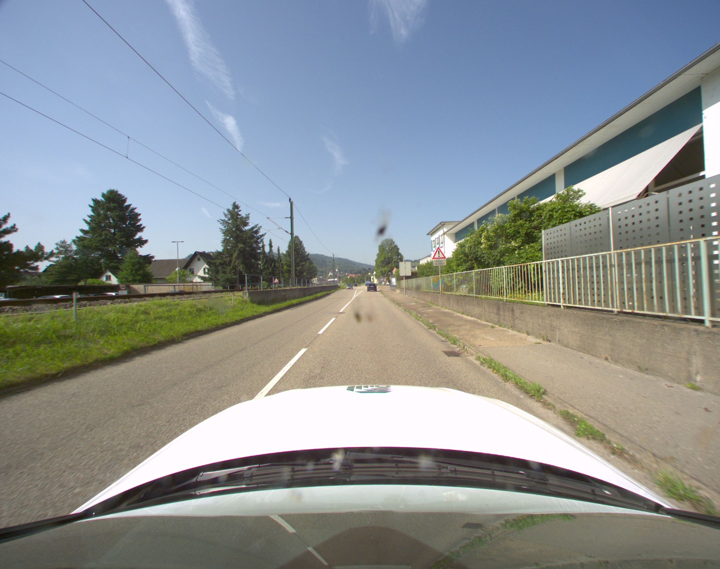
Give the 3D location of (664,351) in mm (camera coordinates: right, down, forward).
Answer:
(4166, 945, 3749)

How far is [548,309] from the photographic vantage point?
618cm

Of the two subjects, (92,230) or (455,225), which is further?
(92,230)

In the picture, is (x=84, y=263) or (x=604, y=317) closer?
(x=604, y=317)

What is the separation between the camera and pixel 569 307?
616 cm

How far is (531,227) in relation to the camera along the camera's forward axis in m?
10.7

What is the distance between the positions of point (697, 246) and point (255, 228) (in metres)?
60.4

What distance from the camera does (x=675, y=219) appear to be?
3845mm

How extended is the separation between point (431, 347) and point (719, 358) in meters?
4.28

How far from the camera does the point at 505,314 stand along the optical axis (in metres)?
8.16

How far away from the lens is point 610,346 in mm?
4577

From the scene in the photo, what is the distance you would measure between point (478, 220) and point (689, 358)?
77.7 feet

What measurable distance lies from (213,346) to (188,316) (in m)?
3.36

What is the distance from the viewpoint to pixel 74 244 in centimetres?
6017

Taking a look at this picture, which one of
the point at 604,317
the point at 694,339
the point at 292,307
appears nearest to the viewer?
the point at 694,339

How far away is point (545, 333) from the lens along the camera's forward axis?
20.6ft

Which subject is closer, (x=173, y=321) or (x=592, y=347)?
(x=592, y=347)

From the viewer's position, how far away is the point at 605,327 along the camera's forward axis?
4.69 m

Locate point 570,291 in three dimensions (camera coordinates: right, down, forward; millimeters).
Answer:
(4384, 176, 5754)

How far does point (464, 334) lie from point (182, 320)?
882 cm

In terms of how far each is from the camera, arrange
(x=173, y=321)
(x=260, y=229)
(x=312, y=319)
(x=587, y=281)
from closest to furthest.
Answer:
(x=587, y=281)
(x=173, y=321)
(x=312, y=319)
(x=260, y=229)

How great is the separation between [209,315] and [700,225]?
499 inches

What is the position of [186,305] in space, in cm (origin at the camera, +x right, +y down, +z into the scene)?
(-684, 86, 1033)
